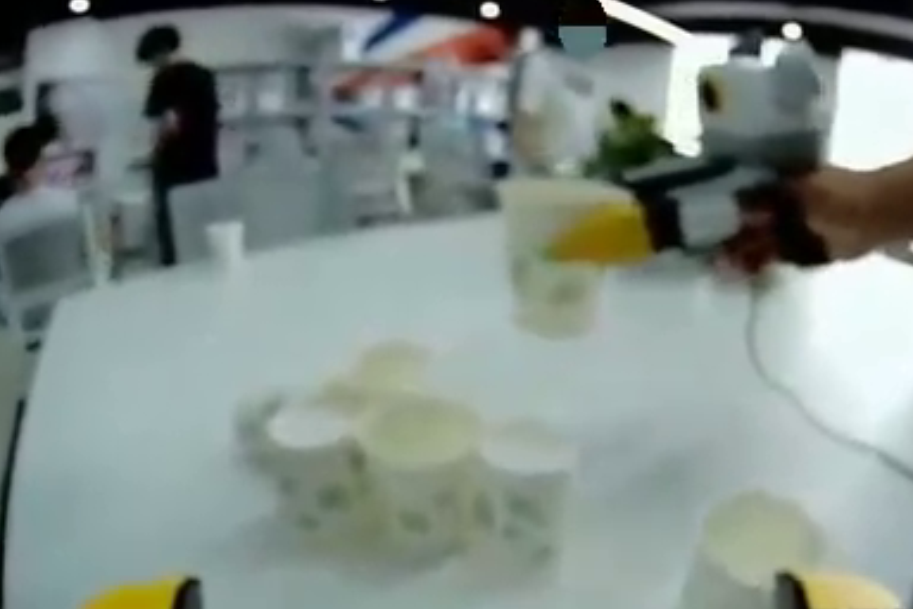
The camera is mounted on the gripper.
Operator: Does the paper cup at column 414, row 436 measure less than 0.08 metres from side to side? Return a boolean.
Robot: true
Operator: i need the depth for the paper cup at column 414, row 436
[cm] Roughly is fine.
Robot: 29 centimetres
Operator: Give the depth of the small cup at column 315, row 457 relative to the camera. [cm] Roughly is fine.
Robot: 27 centimetres
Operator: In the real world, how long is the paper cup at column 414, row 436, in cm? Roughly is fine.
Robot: 10 centimetres
